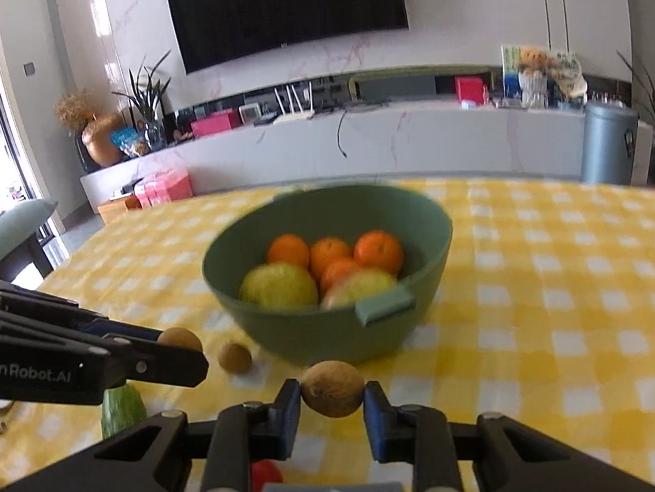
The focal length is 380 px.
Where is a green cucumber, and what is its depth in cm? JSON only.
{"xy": [123, 409], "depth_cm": 23.5}
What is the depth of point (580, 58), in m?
1.23
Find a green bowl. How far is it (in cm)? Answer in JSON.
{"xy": [229, 254], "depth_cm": 31.8}
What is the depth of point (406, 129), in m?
1.52
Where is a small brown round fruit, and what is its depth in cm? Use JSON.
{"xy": [331, 387], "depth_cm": 14.3}
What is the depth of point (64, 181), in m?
2.11
